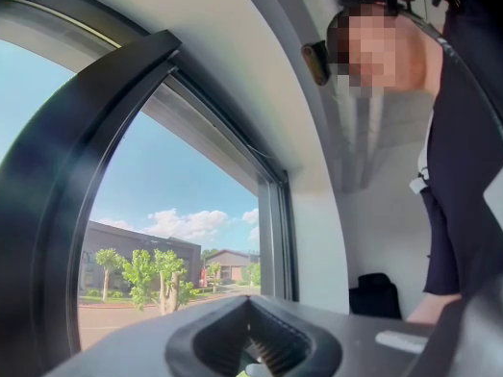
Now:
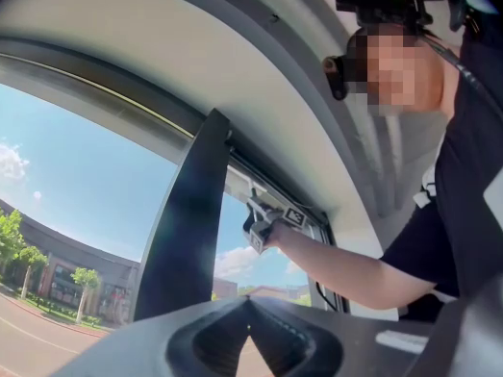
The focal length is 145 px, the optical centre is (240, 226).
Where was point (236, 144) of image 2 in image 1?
[181, 65]
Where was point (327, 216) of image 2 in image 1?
[287, 175]
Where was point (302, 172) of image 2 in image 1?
[264, 117]
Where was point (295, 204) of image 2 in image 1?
[250, 150]
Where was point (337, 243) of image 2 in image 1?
[293, 206]
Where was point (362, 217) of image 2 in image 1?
[323, 181]
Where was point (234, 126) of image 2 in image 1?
[184, 48]
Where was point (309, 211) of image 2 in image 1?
[266, 163]
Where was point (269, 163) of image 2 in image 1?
[226, 99]
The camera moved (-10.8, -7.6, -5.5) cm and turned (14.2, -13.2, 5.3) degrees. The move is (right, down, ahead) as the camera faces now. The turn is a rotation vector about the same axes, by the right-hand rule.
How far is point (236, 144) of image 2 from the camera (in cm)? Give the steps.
In image 1: (181, 65)
Lens distortion: too large to triangulate
Depth by eye ≈ 44.7 cm
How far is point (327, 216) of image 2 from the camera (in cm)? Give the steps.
In image 1: (287, 175)
Lens distortion: too large to triangulate
Depth by eye ≈ 89.9 cm
